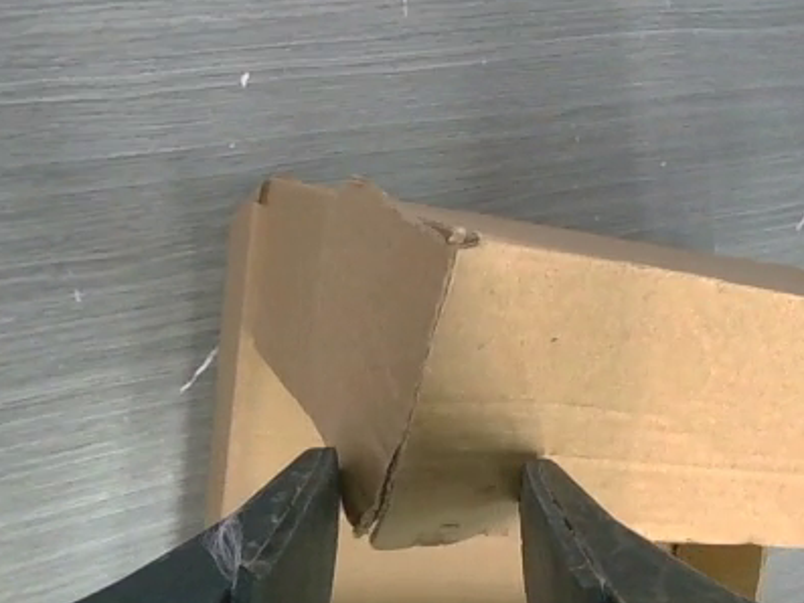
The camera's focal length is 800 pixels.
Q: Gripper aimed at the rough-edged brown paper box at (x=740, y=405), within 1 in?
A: no
